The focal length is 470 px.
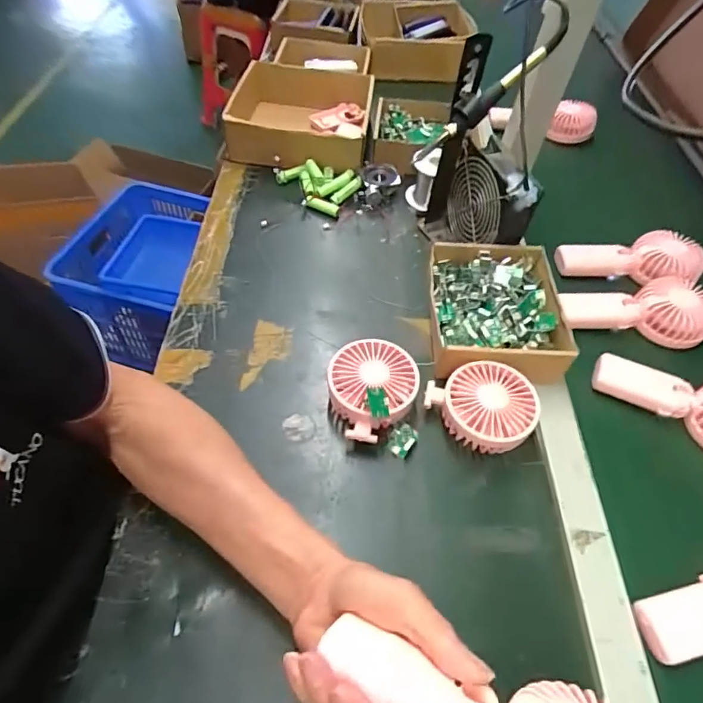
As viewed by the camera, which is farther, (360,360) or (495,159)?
(495,159)

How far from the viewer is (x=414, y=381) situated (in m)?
0.46

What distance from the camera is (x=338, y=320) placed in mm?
566

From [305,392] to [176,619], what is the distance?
0.23 meters

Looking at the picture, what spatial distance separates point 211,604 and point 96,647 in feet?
0.28

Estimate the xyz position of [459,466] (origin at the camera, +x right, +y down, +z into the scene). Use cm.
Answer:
(10.4, 11.0, 45.6)

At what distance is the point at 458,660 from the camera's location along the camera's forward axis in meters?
0.25

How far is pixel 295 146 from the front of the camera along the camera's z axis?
680 mm

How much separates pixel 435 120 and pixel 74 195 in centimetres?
88.0

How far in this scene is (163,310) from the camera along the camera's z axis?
41.21 inches

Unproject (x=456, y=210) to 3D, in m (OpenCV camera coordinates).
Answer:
(0.137, -0.184, 0.614)

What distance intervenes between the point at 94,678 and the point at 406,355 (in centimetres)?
35.9

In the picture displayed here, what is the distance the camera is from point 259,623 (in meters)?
0.37

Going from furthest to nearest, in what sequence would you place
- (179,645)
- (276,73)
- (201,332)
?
(276,73), (201,332), (179,645)

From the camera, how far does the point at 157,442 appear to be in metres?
0.36

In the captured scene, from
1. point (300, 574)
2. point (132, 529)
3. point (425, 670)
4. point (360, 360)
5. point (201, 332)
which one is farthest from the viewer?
point (201, 332)

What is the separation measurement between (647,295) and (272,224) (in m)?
0.48

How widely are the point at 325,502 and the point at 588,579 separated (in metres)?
0.23

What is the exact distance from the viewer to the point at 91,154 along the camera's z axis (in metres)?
1.27

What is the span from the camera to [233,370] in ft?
1.65

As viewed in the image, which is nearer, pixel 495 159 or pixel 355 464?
pixel 355 464

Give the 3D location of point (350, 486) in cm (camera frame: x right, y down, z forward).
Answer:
(-0.1, 12.5, 43.9)

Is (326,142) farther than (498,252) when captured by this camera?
Yes
